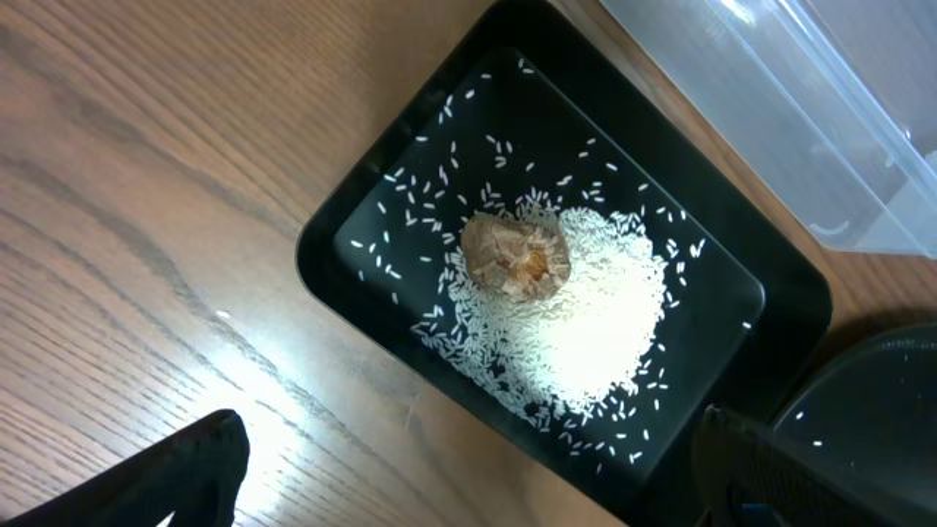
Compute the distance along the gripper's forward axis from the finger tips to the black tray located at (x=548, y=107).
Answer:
22.4 cm.
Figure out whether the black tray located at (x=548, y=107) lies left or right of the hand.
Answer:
Right.
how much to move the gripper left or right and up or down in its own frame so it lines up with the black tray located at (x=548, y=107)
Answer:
Right by 4.6 cm / up by 3.1 cm.
